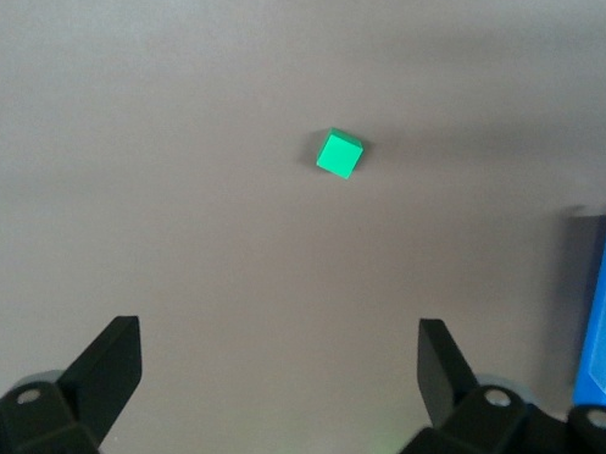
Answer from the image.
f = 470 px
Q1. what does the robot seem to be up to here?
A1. it looks like it's getting ready to pick up a small block.

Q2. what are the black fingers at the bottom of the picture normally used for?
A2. they're used for gripping and holding things.

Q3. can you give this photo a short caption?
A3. robot gripper above a tabletop

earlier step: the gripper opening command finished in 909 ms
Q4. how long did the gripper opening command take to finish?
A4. it took 909 ms.

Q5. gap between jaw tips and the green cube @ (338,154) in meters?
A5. 0.318

